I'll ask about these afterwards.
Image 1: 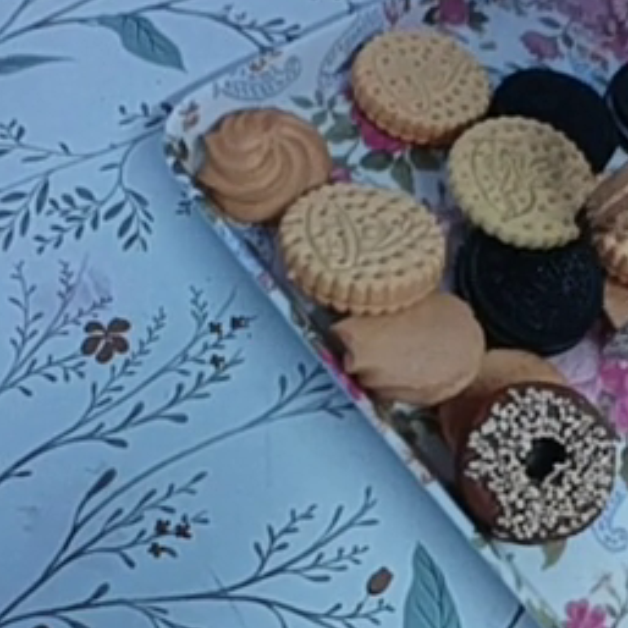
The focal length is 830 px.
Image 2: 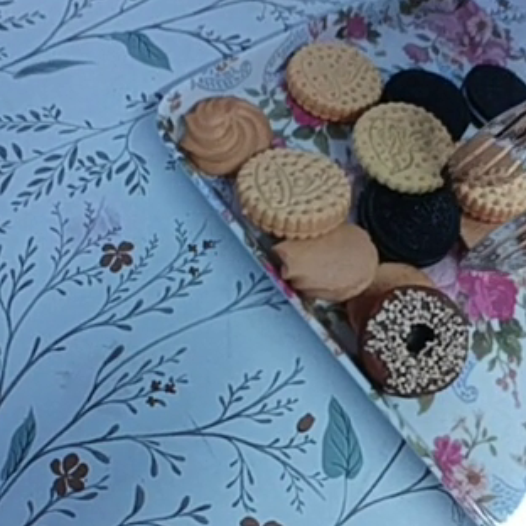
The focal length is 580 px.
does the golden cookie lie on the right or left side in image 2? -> right
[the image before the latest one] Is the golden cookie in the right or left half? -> right
